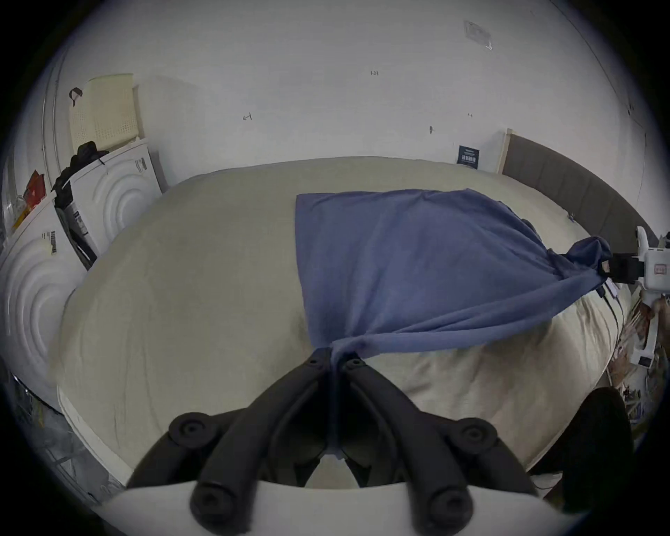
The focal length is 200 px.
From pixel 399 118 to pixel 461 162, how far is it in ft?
1.450

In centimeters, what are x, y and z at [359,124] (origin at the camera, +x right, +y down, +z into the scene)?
(11.1, -65.6, 74.2)

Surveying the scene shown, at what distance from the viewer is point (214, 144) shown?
737mm

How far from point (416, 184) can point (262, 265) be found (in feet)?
1.578

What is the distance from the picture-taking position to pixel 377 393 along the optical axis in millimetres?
68

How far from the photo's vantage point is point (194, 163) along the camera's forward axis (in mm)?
758

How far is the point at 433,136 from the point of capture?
2.551 feet

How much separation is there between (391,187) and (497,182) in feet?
1.791

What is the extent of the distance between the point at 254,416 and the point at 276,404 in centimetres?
1.0

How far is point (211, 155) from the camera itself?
2.523ft

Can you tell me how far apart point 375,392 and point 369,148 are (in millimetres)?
987

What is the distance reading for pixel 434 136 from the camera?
2.558 feet

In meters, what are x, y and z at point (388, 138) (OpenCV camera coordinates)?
(0.252, -0.620, 0.789)

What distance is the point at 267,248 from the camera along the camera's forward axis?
0.327m

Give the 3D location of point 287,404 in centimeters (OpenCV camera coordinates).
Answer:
(-1.8, 5.0, 6.1)

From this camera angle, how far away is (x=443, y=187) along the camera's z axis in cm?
50.5

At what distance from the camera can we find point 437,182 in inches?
20.93
